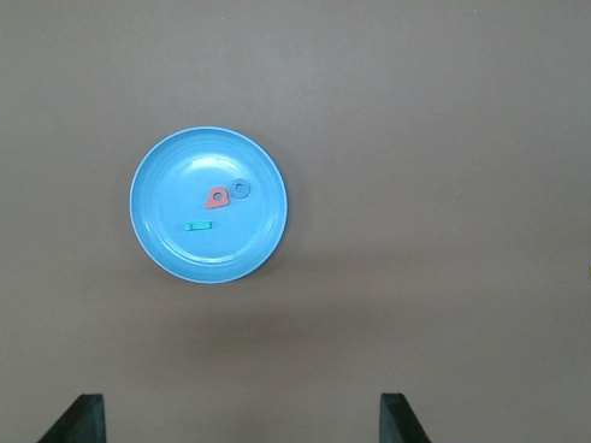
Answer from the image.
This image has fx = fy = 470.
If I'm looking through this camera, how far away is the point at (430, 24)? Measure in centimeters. Roughly 58.4 cm.
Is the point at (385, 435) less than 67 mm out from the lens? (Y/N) N
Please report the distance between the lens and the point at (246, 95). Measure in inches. Approximately 23.1 in.
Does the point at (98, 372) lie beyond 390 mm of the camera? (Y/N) Y
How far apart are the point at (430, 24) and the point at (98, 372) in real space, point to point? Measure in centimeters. Approximately 63.4 cm.
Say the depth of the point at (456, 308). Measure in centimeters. I'd say 63.8 cm.
